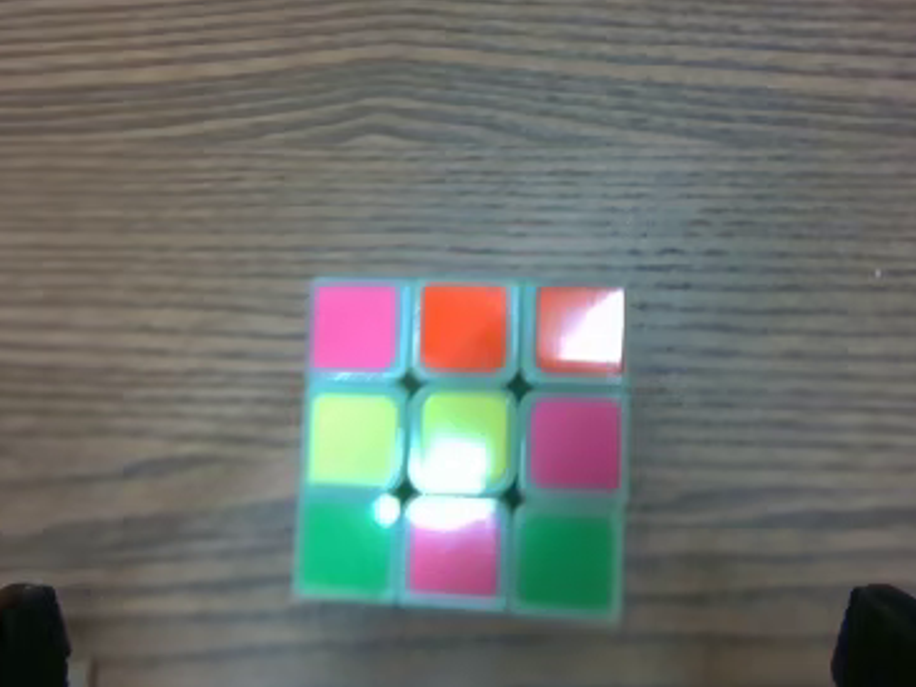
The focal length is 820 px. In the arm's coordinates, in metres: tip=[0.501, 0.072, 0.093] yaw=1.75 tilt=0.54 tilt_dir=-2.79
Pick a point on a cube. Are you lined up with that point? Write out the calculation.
Cube: at (464, 424)
Where the gripper would land: (462, 570)
Gap right in the picture ≈ 0.000 m
Gap up in the picture ≈ 0.024 m
Picture right, in the arm's axes = (cos(yaw), sin(yaw)) = (cos(1.75), sin(1.75)) = (-0.178, 0.984)
Picture up, in the arm's axes = (-sin(yaw), cos(yaw)) = (-0.984, -0.178)
Move = gap right × picture right + gap up × picture up = 0.000 × (-0.178, 0.984) + 0.024 × (-0.984, -0.178) = (-0.024, -0.004) m
New position = tip + move = (0.501, 0.072) + (-0.024, -0.004) = (0.477, 0.068) m
Distance to move = √((-0.024)² + (-0.004)²) = 0.024 m
Lined up (within 0.02 m)? 0.024 ≥ 0.02, so no
